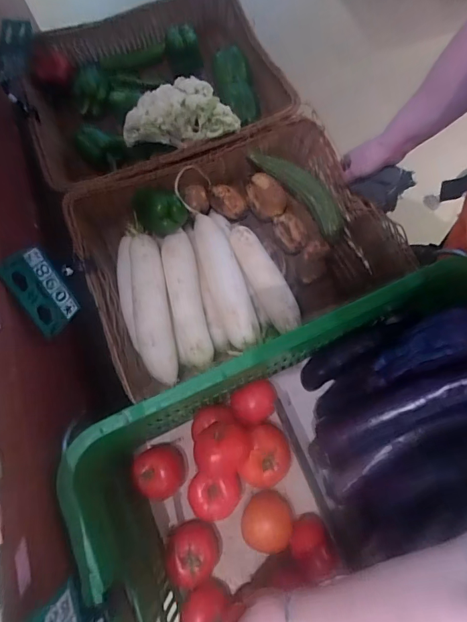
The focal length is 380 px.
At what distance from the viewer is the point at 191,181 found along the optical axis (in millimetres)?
682

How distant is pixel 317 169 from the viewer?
0.725 meters

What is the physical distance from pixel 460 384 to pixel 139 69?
0.852m

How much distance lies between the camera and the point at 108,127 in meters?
0.775

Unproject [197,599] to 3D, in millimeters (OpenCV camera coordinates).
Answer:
(-46, 372, 530)

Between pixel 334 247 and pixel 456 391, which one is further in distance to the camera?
pixel 334 247

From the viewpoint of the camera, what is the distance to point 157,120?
60.1 centimetres

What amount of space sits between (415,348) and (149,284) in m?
0.388

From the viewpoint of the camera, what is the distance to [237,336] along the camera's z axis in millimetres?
597

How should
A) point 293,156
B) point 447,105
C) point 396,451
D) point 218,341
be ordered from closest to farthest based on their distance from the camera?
point 447,105 → point 396,451 → point 218,341 → point 293,156

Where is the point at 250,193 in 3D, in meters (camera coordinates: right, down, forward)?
(0.031, -0.222, 0.699)

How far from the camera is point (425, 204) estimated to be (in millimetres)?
1290

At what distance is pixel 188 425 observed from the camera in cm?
62.7

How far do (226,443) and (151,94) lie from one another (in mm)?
551

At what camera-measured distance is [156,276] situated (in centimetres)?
60.0

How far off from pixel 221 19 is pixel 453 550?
97.4cm

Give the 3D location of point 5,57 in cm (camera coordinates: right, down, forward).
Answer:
(-39.4, -44.0, 63.5)

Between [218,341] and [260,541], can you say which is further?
[218,341]

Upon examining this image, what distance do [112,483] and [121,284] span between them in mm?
313

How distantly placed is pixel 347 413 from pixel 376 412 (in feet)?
0.134

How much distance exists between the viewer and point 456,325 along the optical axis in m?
0.457

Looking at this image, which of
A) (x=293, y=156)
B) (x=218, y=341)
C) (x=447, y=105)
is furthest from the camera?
(x=293, y=156)

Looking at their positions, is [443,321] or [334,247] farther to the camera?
[334,247]
